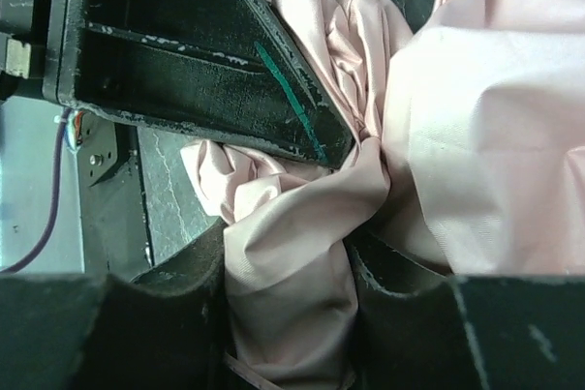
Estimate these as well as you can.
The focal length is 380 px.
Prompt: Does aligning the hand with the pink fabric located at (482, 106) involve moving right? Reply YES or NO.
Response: YES.

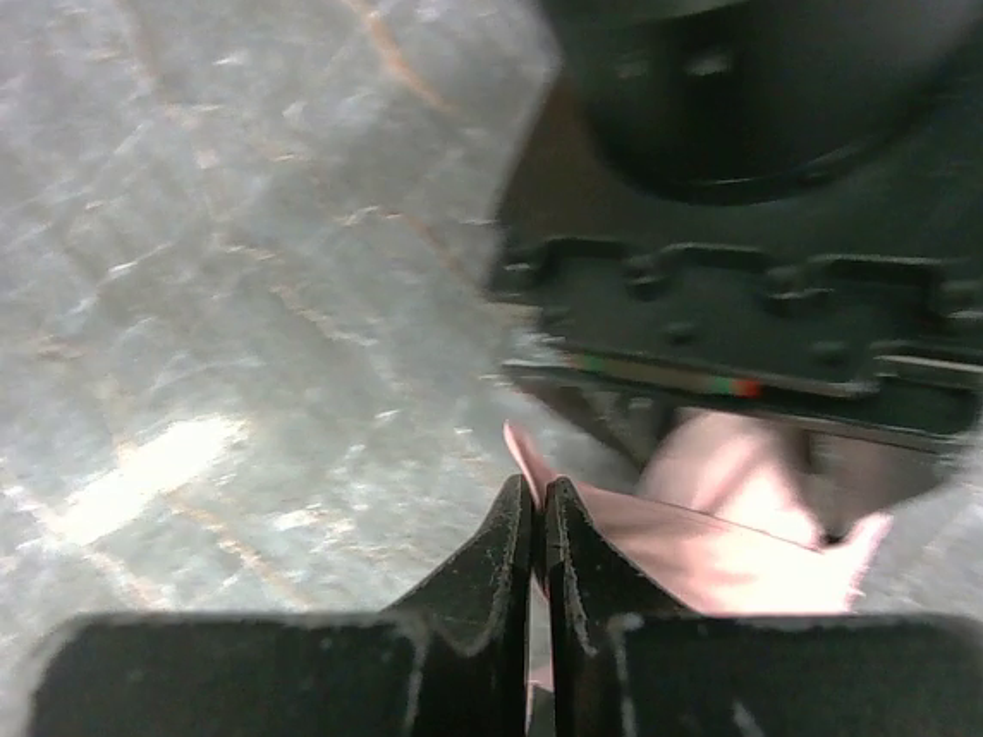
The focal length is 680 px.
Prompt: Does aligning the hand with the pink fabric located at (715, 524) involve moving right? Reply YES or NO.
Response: YES.

